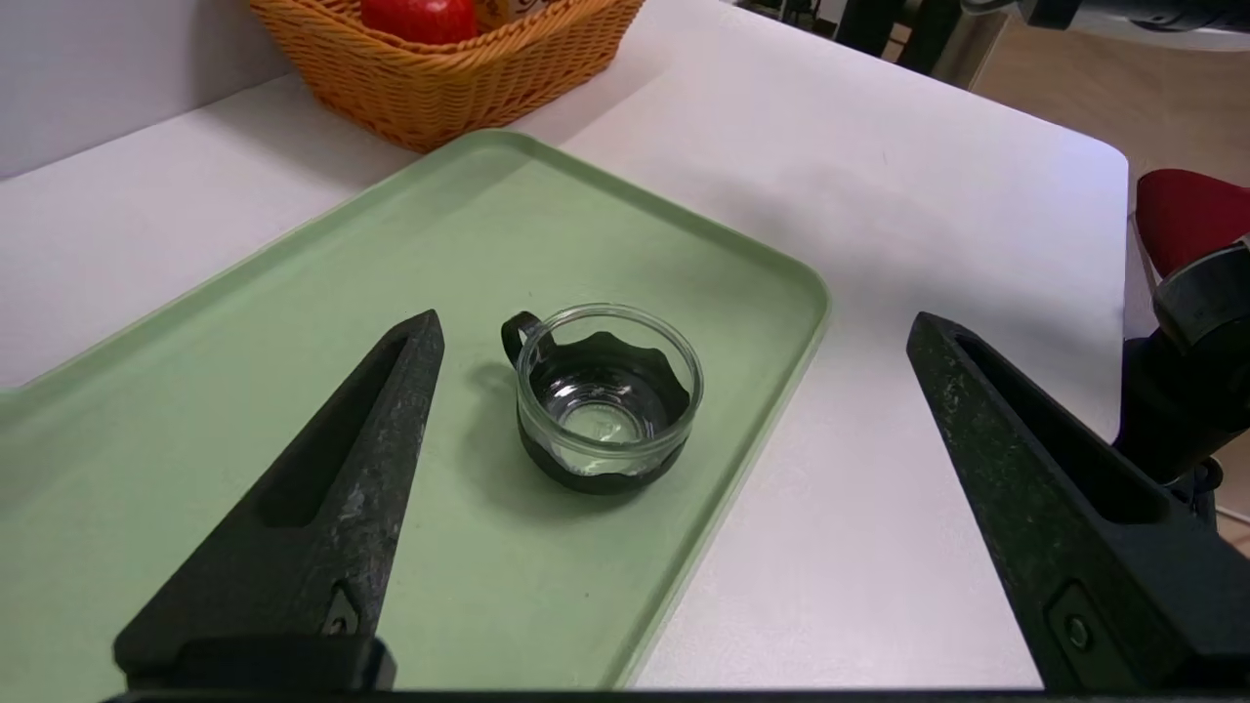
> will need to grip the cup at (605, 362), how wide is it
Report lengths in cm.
It measures about 8 centimetres.
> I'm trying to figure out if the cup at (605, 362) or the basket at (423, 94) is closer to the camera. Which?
Looks like the cup.
